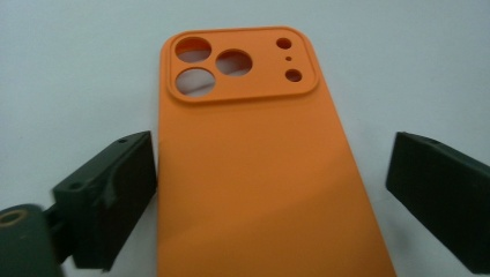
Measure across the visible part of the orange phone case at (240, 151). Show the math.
Actual span ≈ 7.4 cm
Edge pixels: (158, 151), (350, 151)
Apparent span = 350 - 158 = 192 px
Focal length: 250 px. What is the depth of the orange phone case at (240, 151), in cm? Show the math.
Distance = focal length * actual span / apparent span = 250 * 7.4 / 192 = 9.6 cm
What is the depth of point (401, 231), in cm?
9.6
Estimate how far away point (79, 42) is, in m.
0.133
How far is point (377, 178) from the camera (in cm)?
10.5
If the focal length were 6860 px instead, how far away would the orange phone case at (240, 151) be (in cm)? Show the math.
Distance = focal length * actual span / apparent span = 6860 * 7.4 / 192 = 264.4 cm
